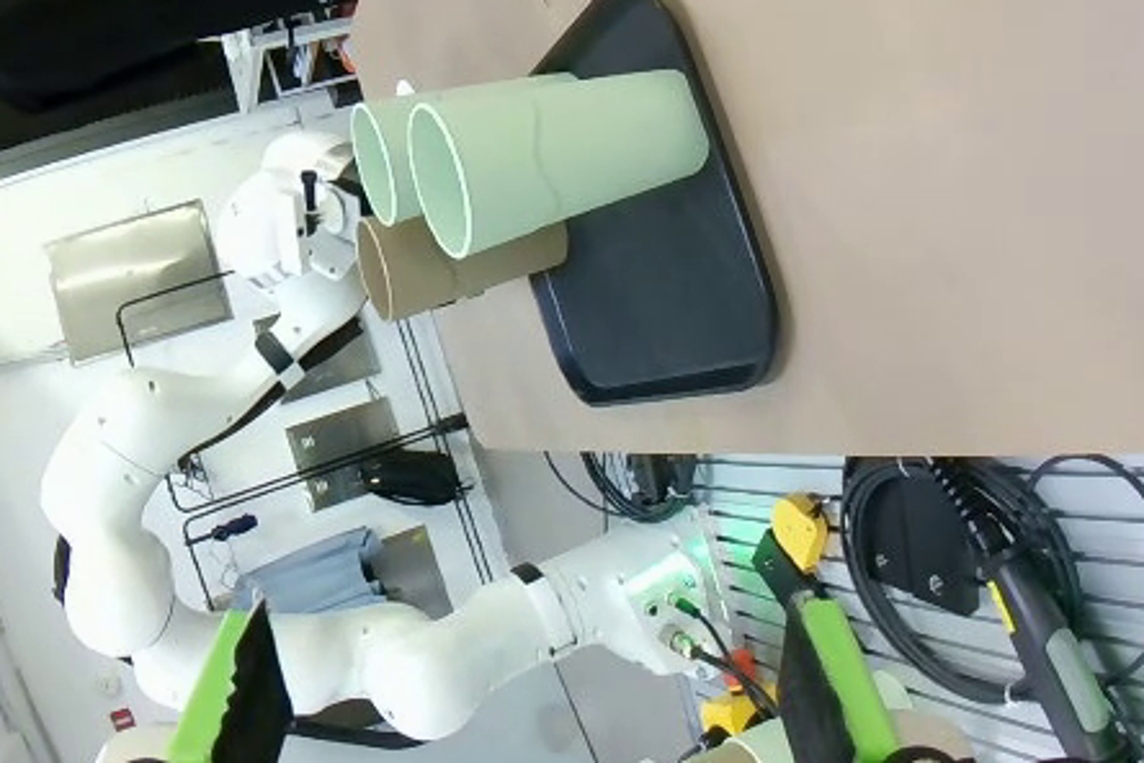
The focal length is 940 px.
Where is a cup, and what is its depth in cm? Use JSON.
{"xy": [516, 161], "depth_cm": 47.3}
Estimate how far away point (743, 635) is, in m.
0.978
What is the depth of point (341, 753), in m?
4.139
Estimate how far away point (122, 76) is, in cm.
241.0
